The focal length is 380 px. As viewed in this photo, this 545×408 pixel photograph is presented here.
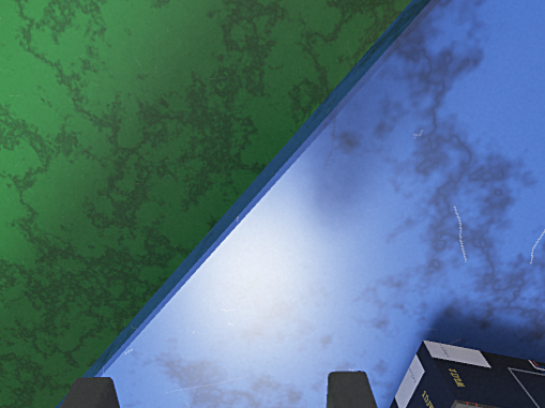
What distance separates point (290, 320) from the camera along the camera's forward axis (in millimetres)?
172

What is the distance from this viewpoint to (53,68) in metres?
0.79

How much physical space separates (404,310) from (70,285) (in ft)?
3.31

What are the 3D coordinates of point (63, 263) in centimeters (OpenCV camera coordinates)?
(-53.0, 15.3, 95.4)

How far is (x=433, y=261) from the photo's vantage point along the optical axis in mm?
162

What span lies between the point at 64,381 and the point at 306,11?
1175 mm

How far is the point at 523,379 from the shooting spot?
0.545 ft

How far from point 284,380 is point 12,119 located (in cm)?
89.7

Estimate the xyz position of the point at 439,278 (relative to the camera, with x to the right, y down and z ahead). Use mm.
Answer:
(72, 32, 165)

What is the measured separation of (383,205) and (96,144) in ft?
2.72

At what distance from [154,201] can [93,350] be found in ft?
1.66

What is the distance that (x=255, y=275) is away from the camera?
0.535 ft

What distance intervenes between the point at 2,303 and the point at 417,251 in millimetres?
1169

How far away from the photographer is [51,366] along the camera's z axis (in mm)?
1074

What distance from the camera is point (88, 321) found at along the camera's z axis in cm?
101.9

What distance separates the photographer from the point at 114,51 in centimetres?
78.2

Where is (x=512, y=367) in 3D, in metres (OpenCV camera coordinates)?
(0.108, 0.074, 0.172)

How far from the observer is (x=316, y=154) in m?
0.14
